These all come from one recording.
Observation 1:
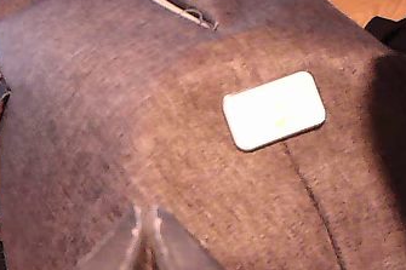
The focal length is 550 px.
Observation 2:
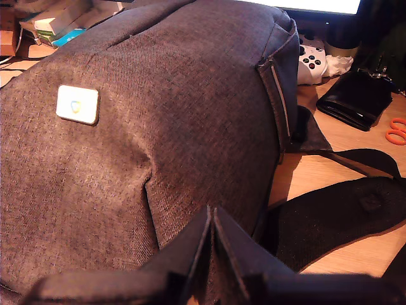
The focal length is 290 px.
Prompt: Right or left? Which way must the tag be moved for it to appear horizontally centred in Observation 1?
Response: left

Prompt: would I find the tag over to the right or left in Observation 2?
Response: left

